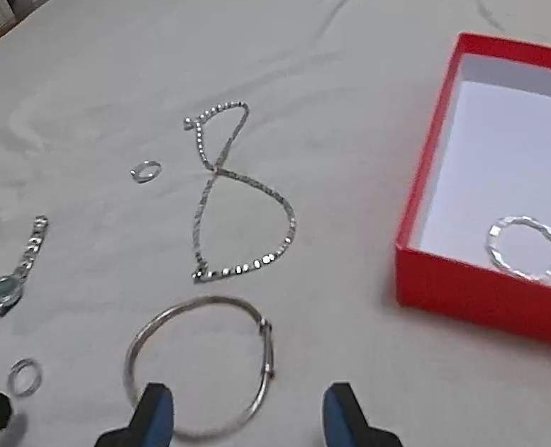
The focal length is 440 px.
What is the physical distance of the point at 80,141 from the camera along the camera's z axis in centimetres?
33.3

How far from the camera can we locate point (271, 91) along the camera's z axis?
31.7cm

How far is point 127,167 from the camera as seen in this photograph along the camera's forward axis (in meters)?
0.286

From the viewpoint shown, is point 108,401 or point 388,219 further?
point 388,219

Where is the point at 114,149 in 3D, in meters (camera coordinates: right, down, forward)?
(-0.119, -0.057, 0.308)

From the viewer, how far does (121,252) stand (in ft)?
0.753

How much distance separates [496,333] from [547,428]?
0.045m

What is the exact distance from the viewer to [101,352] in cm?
18.6

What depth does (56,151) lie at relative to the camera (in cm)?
33.3

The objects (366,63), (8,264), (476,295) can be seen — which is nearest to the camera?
(476,295)

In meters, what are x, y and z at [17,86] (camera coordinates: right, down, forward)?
(-0.358, -0.207, 0.519)

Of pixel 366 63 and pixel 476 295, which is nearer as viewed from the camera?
pixel 476 295

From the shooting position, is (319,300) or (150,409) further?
(319,300)

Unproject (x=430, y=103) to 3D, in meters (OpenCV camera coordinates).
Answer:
(0.103, -0.082, 0.272)

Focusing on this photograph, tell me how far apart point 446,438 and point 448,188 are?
0.127 m

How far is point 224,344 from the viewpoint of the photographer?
0.177 metres

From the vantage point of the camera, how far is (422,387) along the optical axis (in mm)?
148

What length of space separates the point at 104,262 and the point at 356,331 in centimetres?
14.1

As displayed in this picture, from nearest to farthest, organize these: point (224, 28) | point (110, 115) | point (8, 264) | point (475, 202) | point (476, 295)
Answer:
point (476, 295), point (475, 202), point (8, 264), point (110, 115), point (224, 28)

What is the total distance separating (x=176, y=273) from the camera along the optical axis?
0.210m

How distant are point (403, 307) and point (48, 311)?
0.181m

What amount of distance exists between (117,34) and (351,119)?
42.6cm

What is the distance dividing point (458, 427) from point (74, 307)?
19.0cm
